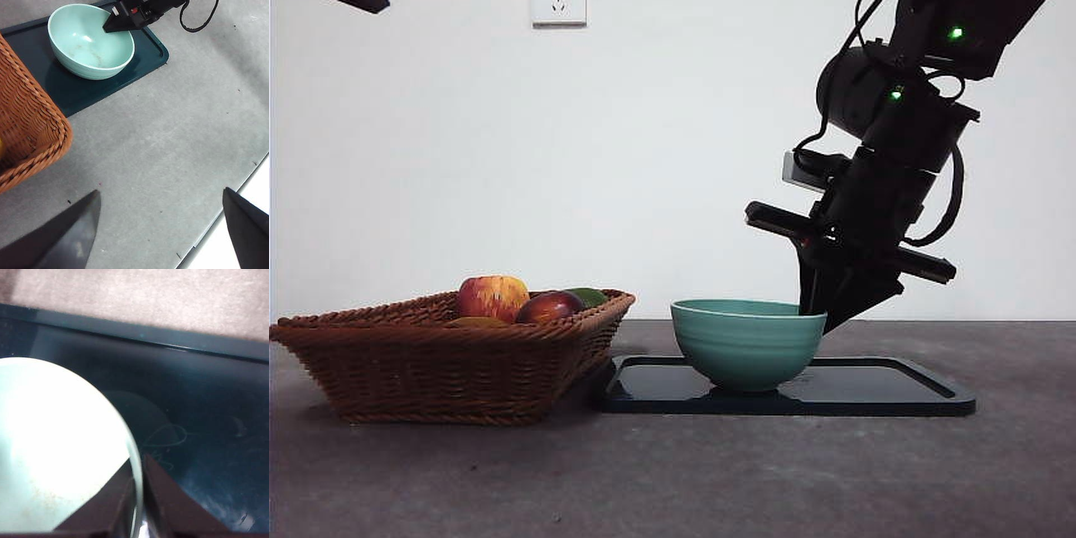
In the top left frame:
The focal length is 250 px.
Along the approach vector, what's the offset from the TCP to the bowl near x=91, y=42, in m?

Still 0.348 metres.

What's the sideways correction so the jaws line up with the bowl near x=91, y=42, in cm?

My estimate is 12.1 centimetres to the left.

